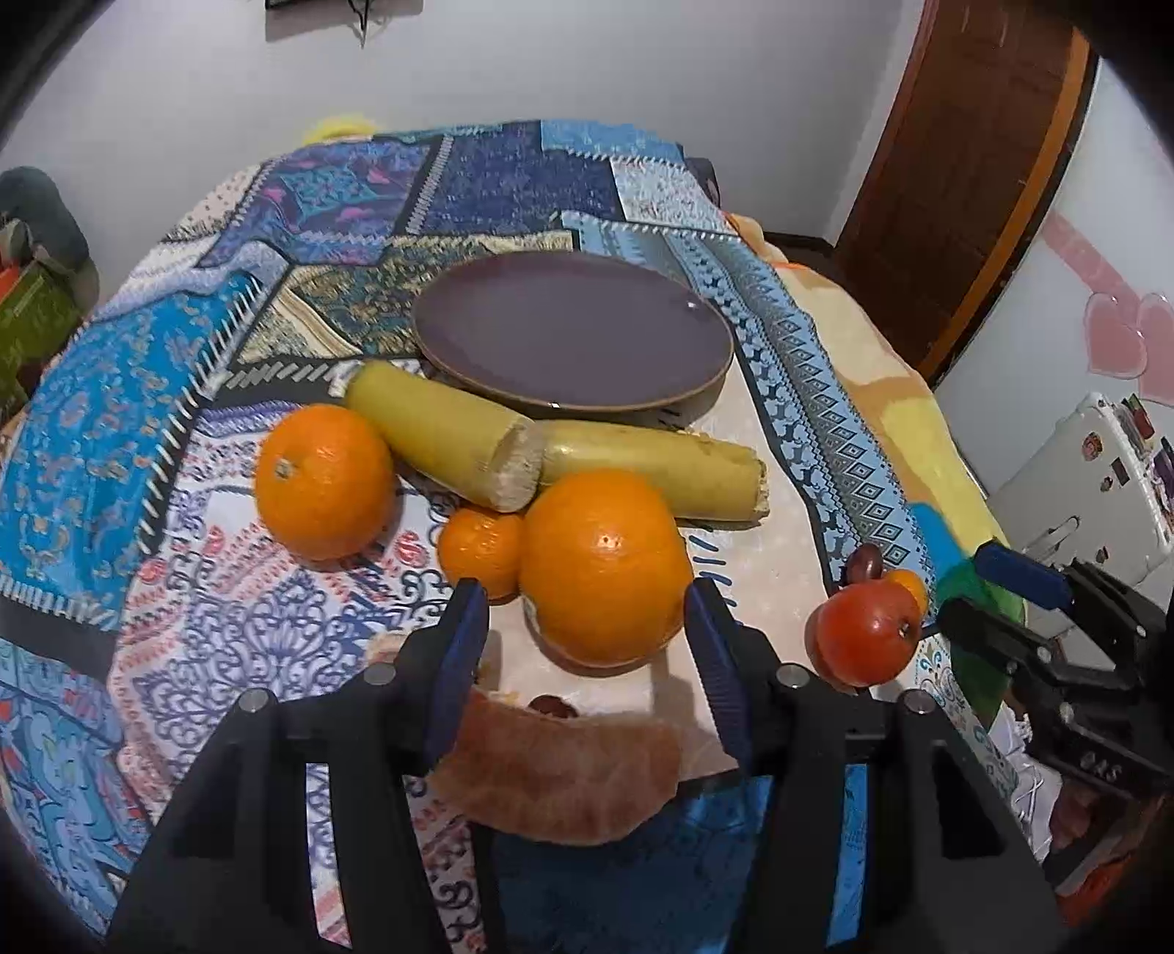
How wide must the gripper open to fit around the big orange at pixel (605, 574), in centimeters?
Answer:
5.2
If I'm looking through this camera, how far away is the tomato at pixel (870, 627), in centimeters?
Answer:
14.3
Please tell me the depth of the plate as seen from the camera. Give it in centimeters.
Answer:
26.4
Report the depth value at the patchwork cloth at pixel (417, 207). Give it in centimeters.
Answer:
36.0
